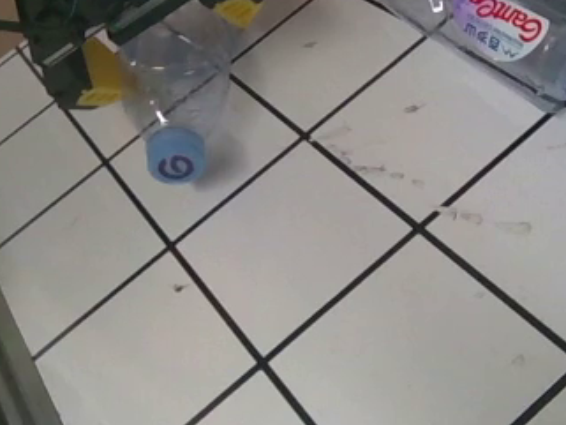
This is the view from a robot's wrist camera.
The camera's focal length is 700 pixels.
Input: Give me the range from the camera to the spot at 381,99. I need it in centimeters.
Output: 40.1 centimeters
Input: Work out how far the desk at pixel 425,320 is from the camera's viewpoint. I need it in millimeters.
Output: 311 millimeters
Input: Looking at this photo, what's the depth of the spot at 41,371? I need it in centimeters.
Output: 37.5 centimeters
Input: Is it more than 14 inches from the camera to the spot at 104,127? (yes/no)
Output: Yes
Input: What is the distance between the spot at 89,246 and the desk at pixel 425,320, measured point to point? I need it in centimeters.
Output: 21.2 centimeters
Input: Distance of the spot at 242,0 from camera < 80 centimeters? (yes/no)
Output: Yes
